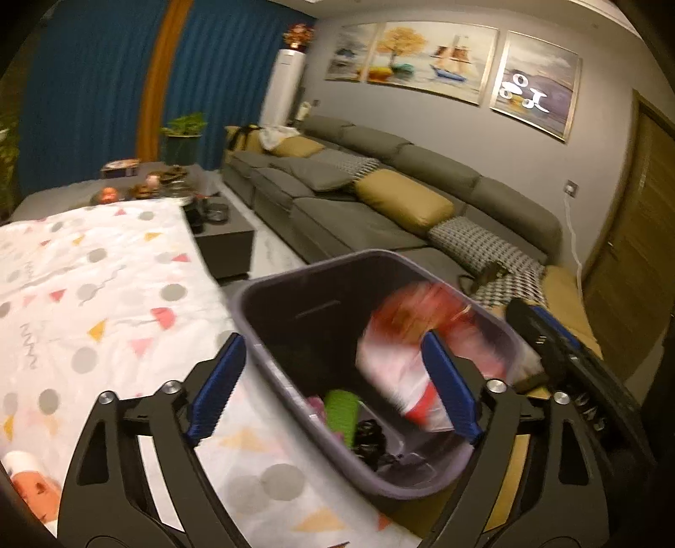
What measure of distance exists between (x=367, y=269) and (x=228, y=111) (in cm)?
316.1

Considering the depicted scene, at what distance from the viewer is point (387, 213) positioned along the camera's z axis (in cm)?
153.0

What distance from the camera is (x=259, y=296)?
23.6 centimetres

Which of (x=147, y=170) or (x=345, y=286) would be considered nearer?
(x=345, y=286)

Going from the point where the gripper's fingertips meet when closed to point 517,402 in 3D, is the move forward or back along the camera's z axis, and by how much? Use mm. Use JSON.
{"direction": "back", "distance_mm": 72}

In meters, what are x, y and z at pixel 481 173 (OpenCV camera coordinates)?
(1.024, -0.661, 1.487)

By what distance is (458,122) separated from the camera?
59.73 inches

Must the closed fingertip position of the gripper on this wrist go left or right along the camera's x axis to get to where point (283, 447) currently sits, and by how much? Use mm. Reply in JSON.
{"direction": "left", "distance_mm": 38}

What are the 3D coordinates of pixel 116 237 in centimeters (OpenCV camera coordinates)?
(-33.3, -4.7, 28.5)

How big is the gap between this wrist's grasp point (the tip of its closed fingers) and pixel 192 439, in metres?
0.088

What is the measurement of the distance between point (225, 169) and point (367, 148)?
1.417 metres

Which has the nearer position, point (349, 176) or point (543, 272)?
point (543, 272)

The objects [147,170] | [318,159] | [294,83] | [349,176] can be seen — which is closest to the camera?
[147,170]

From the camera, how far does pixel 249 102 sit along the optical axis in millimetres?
2590

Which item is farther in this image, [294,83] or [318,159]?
[294,83]

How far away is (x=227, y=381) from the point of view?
0.087m

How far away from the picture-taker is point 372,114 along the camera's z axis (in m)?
2.068

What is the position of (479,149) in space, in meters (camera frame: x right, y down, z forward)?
(1.016, -0.836, 1.455)

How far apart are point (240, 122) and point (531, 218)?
3165 millimetres

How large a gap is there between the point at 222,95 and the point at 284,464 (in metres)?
3.331

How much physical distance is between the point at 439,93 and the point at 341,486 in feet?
7.332

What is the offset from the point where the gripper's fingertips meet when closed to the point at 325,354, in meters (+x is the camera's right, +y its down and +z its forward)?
(-0.013, 0.086, 0.216)

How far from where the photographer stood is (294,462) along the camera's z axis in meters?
0.147

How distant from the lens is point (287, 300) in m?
0.266

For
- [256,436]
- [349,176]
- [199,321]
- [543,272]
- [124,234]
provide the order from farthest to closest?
[349,176]
[543,272]
[124,234]
[199,321]
[256,436]

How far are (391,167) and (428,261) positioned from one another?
98.7 cm

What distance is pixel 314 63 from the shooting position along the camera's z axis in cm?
245.5
